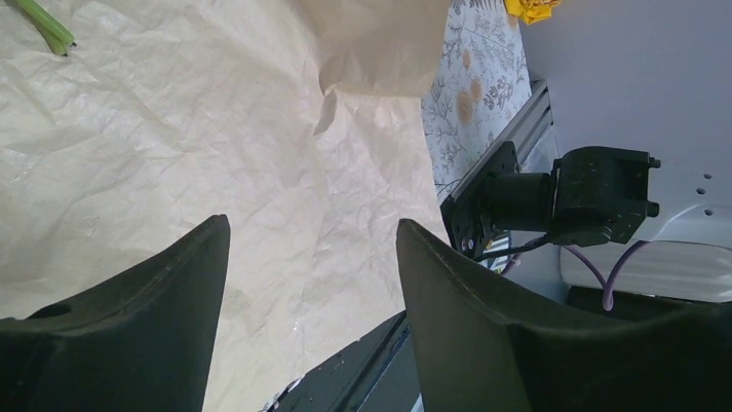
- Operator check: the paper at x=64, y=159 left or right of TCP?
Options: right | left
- left
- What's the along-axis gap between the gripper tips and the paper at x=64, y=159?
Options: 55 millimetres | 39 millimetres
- 39 millimetres
